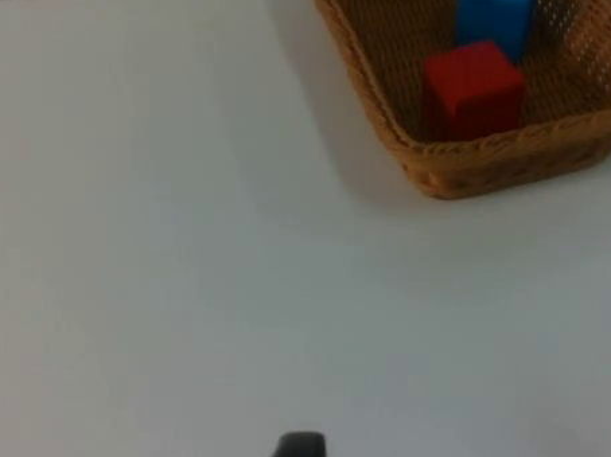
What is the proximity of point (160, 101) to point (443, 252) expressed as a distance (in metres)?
0.251

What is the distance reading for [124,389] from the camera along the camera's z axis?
0.462 m

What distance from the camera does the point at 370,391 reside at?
17.66 inches

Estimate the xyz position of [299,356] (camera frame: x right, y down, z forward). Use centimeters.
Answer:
(-0.3, 7.3, 46.7)

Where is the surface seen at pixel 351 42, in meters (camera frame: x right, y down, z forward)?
(0.031, -0.123, 0.550)

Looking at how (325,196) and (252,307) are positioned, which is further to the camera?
(325,196)

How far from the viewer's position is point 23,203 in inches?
22.28

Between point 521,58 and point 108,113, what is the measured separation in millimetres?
309

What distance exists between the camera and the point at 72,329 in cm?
49.2

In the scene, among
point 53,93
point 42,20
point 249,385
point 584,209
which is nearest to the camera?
point 249,385

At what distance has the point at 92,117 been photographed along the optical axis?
62.2cm

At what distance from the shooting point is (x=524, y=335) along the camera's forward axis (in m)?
0.466

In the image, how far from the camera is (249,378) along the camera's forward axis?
460mm

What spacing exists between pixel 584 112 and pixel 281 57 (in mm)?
235

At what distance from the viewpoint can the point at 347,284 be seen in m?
0.500

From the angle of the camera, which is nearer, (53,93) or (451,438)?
(451,438)

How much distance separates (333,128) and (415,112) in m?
0.060
